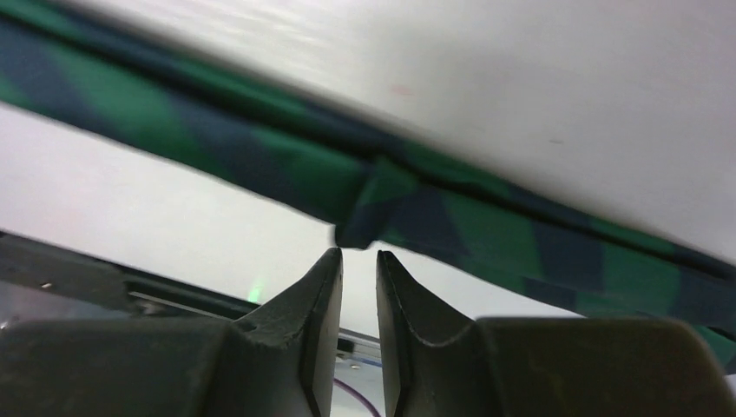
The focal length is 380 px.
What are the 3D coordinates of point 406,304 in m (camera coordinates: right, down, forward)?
(0.009, 0.022, 0.086)

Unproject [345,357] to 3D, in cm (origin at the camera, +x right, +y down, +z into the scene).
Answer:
(-1.8, 14.1, 35.4)

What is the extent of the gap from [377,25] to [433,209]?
0.216ft

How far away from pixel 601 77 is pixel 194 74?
10.6cm

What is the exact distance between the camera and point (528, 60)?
0.088 m

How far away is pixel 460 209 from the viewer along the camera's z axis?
0.131 meters

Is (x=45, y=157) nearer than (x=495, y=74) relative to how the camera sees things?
No

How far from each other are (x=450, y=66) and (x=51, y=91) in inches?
4.82

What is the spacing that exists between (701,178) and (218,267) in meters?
0.235

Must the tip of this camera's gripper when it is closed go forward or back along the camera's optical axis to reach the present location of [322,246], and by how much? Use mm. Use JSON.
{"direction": "forward", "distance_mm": 37}

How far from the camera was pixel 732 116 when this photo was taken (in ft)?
0.296

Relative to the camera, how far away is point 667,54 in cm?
8.1

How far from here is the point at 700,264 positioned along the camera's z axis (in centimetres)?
13.9

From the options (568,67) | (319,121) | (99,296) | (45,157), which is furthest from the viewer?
(99,296)

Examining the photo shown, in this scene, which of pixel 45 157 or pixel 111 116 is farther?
pixel 45 157

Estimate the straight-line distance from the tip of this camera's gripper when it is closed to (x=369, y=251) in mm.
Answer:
33

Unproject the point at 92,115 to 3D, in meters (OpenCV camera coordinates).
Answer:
(-0.090, -0.031, 0.123)

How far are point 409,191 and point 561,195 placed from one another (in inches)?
1.97

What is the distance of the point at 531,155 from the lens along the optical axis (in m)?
0.112

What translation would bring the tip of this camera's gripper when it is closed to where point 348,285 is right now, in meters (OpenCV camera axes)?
(-0.007, 0.027, 0.074)

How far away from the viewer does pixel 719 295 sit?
0.481 ft

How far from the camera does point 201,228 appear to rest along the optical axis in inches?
7.73

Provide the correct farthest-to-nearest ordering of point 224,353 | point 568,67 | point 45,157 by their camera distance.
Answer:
point 45,157
point 568,67
point 224,353

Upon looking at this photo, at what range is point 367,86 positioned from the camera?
102mm

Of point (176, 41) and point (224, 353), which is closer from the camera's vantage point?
point (224, 353)

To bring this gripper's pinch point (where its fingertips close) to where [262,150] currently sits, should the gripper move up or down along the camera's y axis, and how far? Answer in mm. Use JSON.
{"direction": "up", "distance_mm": 37}
